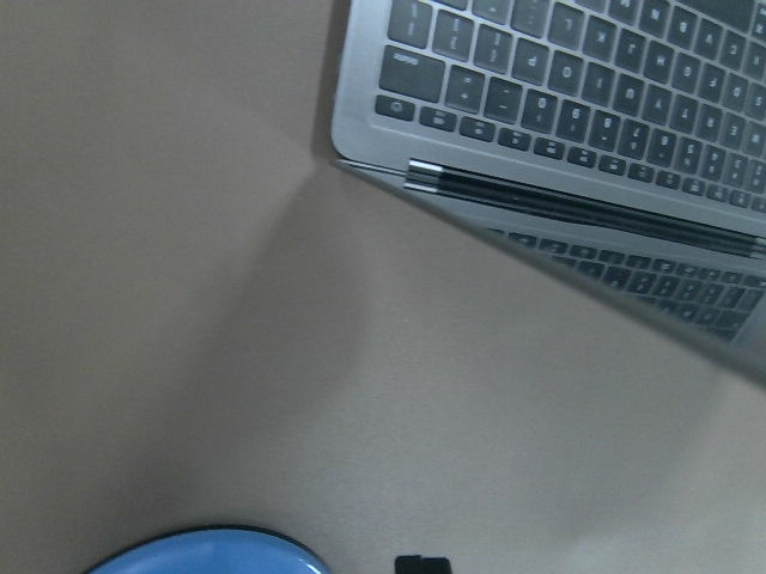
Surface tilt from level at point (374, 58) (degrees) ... 0
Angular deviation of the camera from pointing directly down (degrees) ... 25
